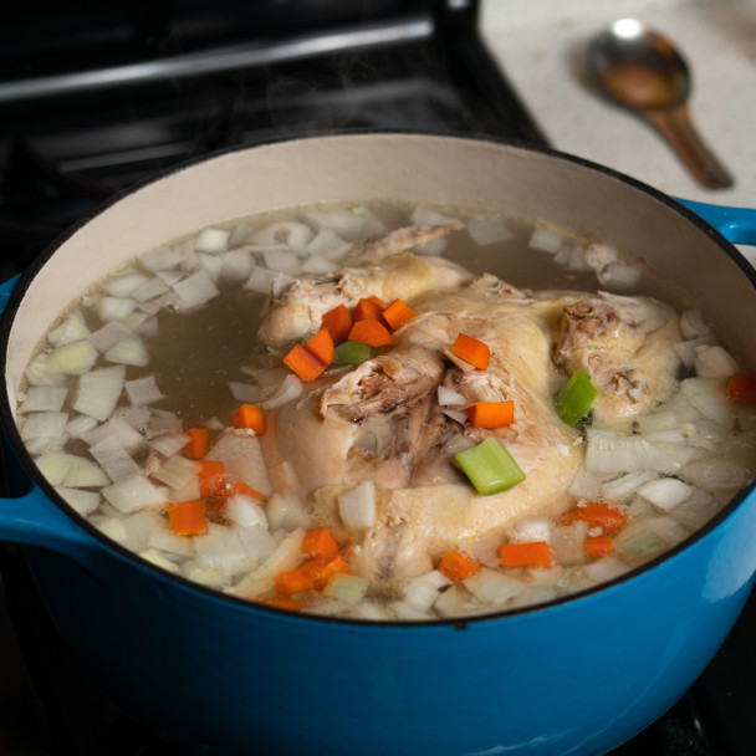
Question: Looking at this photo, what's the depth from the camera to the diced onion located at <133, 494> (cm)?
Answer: 51

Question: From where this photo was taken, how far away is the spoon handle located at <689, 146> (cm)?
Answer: 79

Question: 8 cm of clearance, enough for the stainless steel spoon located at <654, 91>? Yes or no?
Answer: yes

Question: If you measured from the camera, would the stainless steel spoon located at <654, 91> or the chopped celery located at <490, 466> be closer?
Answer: chopped celery

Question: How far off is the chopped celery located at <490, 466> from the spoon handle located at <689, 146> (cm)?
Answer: 35

